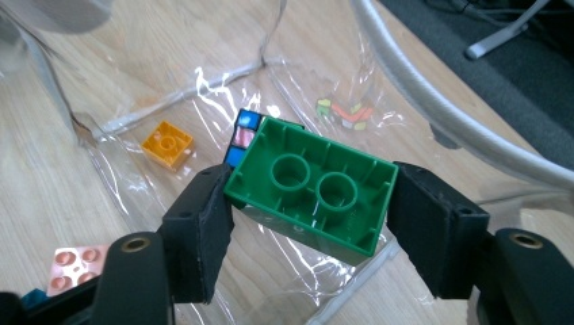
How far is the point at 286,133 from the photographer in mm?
91

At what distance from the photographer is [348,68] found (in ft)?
1.18

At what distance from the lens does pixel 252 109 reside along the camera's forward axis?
12.08 inches

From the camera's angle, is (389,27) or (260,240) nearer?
(260,240)

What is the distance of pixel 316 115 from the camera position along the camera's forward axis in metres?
0.32

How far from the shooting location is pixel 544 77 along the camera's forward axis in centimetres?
146.4

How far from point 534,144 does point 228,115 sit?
1491 mm

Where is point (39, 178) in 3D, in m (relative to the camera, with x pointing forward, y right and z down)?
(0.241, -0.203, 0.012)

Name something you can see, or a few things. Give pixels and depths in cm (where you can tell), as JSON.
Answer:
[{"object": "green brick", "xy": [312, 187]}, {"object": "pink brick", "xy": [73, 264], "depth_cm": 20.4}, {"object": "orange brick", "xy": [168, 144], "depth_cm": 25.6}, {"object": "colour-puzzle cube", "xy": [245, 134]}]

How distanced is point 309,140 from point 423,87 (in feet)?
0.13

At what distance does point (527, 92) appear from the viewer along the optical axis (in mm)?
1392

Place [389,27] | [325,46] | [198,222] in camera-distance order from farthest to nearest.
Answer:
[389,27] > [325,46] > [198,222]

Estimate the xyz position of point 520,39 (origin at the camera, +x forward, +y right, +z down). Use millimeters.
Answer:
(1555, 1250, -658)

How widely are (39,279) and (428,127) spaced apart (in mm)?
392

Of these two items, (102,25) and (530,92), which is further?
(530,92)

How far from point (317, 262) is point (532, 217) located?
25.4cm

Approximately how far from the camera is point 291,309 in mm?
237

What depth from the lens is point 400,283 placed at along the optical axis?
0.26 m
